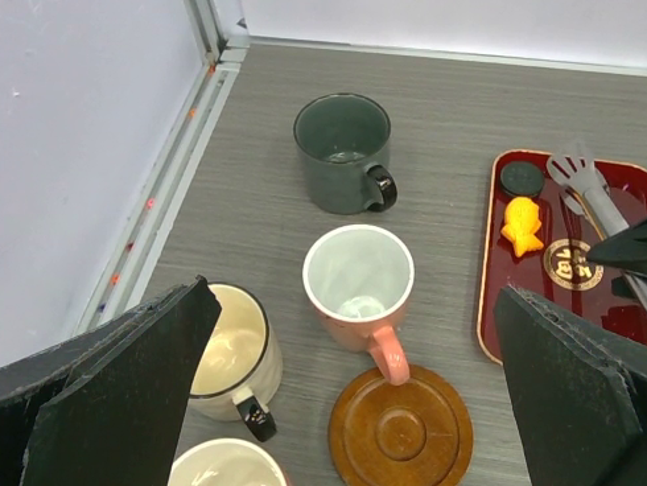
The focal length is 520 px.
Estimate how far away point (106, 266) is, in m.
0.546
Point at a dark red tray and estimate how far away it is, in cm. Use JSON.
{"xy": [557, 274], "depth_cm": 48.4}
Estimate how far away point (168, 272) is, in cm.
50.0
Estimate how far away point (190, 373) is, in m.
0.137
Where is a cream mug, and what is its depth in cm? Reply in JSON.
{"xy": [229, 390], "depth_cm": 35.0}
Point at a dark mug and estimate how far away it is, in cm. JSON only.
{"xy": [341, 130], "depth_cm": 52.5}
